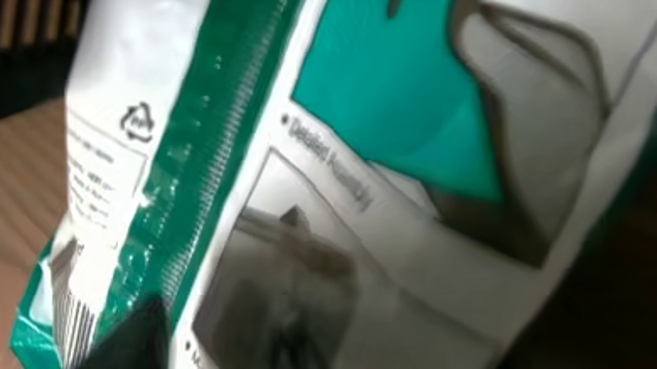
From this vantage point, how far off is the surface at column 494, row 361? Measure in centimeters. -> 7.6cm.
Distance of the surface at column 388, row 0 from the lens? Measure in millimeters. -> 82mm.
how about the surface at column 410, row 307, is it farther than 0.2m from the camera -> No.
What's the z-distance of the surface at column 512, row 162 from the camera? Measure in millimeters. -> 75mm.
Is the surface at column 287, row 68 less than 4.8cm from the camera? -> No.
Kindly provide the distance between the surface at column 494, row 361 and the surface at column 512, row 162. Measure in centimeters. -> 2.6cm.
